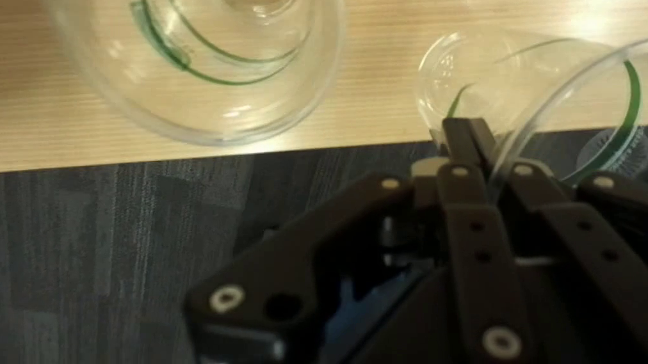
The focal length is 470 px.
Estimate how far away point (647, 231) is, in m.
0.110
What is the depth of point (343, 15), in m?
0.287
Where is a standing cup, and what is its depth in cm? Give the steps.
Pixel: (195, 25)
Edge pixels: (56, 25), (342, 25)
Span in the image = 342 - 56 = 286 px
Actual span ≈ 16.9 cm
Distance = focal length · actual span / span in the image = 470 · 16.9 / 286 = 27.8 cm
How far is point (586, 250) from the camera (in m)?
0.088
